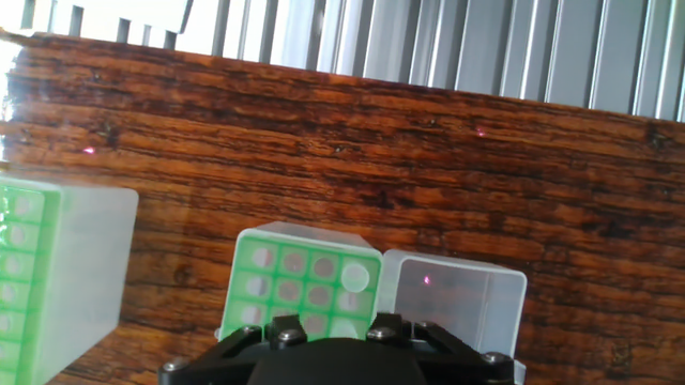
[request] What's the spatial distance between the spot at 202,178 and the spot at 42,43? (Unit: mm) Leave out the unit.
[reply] 175
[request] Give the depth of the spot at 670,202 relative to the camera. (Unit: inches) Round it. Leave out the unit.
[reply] 17
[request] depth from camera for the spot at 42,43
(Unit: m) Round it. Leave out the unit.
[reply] 0.41
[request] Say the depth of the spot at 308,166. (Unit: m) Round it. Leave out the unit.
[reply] 0.41
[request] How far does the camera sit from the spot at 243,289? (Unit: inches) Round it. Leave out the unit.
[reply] 11
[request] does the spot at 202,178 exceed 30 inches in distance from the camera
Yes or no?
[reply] No.
